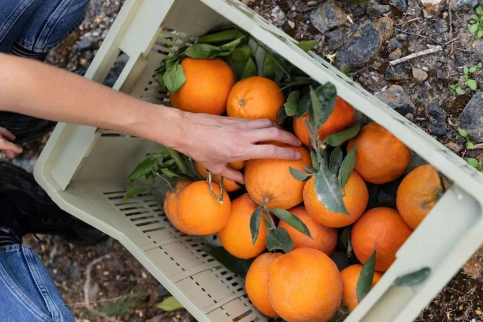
The depth of the green leaf at pixel (366, 277) is 77 cm.
Between the green leaf at pixel (366, 277) and the dried twig at pixel (416, 55), the distance is 44 cm.
Measured from the camera, the small rock at pixel (364, 43) is 108 cm away.
Between the orange at pixel (276, 180) and the dried twig at pixel (416, 55), the one closer to the camera is the orange.
Pixel (145, 108) lies at roughly 82 cm from the camera.
From the lens, pixel (158, 135) is about 84 cm away.
From the small rock at pixel (364, 43) to the orange at pixel (276, 180) it is 35 cm.
The straight-line distance between pixel (158, 135) and pixel (145, 108) is 4 cm.
